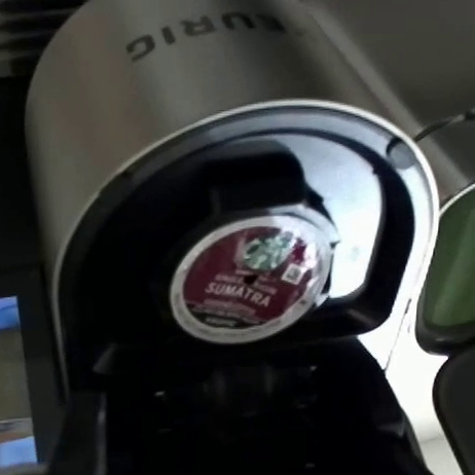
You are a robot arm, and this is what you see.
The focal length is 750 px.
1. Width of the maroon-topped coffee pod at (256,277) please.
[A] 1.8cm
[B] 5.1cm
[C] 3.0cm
B
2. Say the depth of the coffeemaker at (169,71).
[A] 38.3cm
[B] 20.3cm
B
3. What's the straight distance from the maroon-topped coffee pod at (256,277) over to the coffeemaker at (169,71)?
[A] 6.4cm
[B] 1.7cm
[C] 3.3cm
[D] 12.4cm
A
